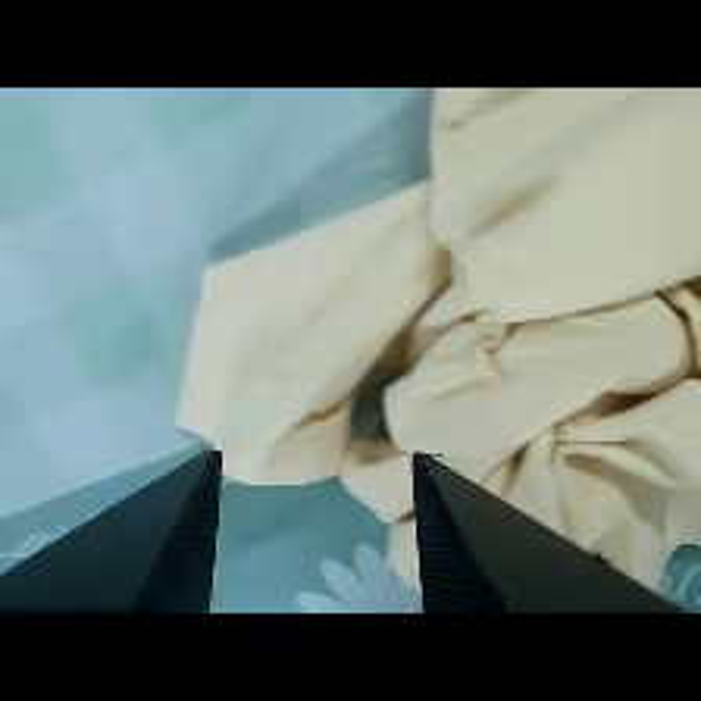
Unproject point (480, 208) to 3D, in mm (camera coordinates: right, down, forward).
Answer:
(59, -60, 291)

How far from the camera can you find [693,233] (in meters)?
0.288

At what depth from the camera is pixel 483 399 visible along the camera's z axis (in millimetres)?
309

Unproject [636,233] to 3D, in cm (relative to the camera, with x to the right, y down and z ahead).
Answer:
(11.9, -5.0, 29.0)

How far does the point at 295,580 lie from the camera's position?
0.355 metres

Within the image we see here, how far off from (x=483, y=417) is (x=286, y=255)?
10.4cm

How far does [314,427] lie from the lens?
1.066 ft

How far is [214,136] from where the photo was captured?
29.0cm

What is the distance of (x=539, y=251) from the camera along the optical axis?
0.295 metres

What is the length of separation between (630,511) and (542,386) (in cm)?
7.1

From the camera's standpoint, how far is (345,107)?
28.2 cm

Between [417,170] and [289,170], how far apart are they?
0.050 m

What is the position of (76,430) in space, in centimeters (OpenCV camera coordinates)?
(-11.3, 3.1, 34.1)

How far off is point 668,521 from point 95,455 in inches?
9.98

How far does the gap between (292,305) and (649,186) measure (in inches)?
5.71

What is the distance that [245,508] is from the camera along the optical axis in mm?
346

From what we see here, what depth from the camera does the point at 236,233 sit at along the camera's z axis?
0.995ft

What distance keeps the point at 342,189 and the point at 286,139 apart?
2.9cm
